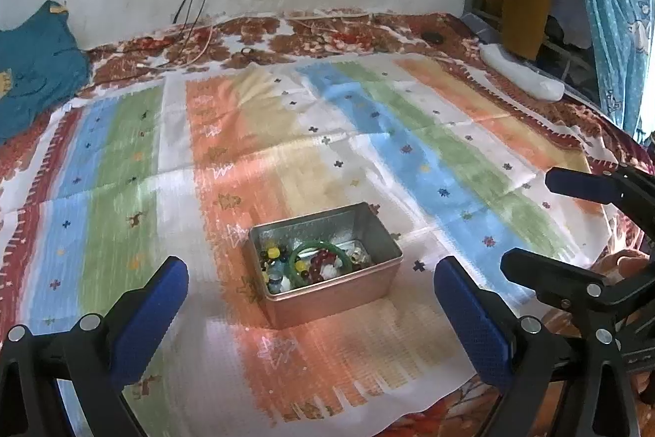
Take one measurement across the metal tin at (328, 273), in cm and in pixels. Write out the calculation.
Physical size ≈ 11.4 cm
Edges: (312, 214), (340, 313)
Size in pixels = √((340 - 312)² + (313 - 214)²) = 103 px
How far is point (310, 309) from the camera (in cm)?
28.1
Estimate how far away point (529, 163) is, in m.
0.543
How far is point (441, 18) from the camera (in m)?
1.149
